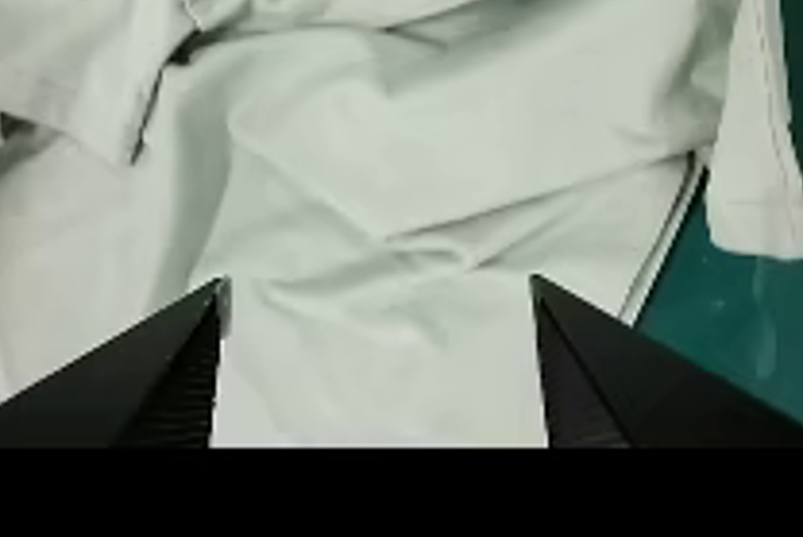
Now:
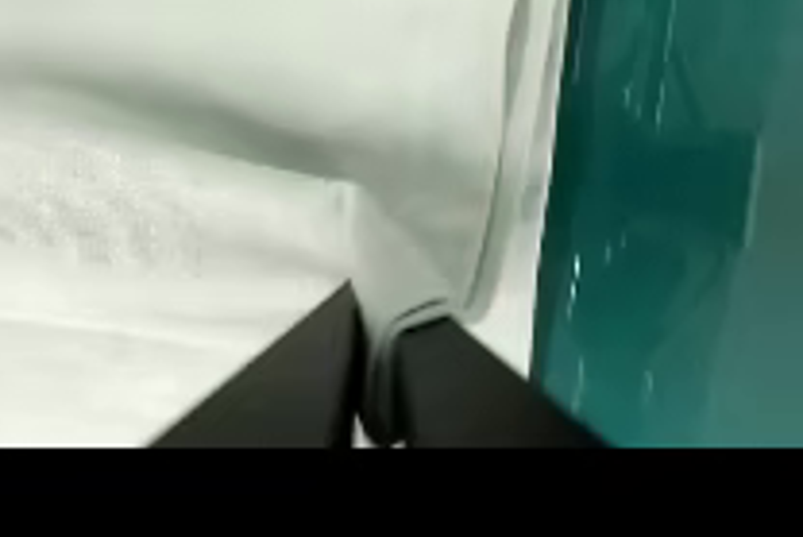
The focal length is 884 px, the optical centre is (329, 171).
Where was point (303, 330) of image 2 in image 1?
on the gripper
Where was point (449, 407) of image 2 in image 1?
on the gripper
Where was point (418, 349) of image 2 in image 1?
on the gripper
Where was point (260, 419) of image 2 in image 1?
on the gripper
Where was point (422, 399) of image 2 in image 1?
on the gripper
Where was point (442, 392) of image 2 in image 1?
on the gripper
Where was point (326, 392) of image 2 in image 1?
on the gripper
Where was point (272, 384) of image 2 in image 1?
on the gripper
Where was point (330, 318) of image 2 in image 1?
on the gripper
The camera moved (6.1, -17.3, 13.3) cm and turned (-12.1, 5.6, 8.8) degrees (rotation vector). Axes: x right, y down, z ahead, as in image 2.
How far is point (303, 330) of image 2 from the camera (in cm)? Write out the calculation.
In image 1: it moves with the camera, so can't triangulate
Depth ~ 14.1 cm
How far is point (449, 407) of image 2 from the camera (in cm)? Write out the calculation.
In image 1: it moves with the camera, so can't triangulate
Depth ~ 11.7 cm
